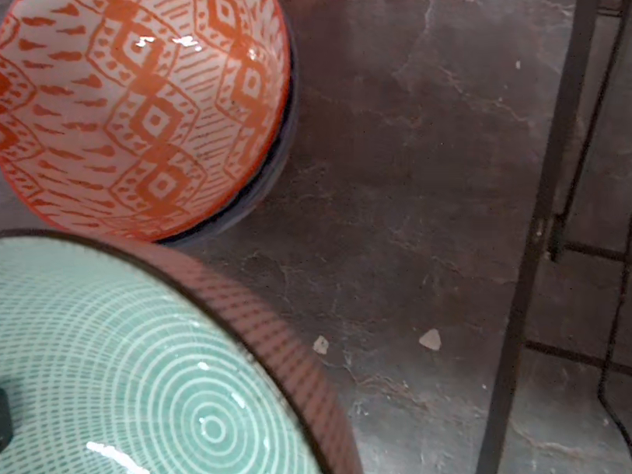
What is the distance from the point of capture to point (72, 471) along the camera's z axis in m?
0.139

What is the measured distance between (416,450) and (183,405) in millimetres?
116

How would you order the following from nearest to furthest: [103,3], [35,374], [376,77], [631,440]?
[35,374] → [631,440] → [103,3] → [376,77]

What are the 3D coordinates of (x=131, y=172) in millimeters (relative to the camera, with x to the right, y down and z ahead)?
(-80, -27, 235)

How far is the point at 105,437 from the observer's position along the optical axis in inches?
5.57

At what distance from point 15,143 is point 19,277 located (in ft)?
0.386

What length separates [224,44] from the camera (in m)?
0.233

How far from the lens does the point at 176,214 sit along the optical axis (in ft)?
0.717

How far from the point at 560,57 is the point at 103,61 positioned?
202 millimetres

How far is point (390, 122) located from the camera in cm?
24.3

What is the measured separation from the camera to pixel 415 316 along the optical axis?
8.83 inches

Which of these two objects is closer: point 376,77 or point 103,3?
point 103,3

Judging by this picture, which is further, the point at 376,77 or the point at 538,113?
the point at 376,77

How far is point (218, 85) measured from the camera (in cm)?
23.8

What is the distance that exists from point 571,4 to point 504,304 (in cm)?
13.0

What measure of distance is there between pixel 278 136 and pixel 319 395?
0.120 meters

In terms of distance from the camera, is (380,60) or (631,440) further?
(380,60)

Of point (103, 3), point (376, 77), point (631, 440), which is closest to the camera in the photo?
point (631, 440)

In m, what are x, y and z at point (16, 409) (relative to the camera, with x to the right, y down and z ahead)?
(-0.075, 0.041, 0.135)

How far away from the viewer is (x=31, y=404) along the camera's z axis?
13.6 cm

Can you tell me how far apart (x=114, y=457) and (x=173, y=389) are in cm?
2.5

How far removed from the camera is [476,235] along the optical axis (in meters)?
0.224

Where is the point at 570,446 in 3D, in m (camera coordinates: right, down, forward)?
(0.101, 0.077, 0.200)
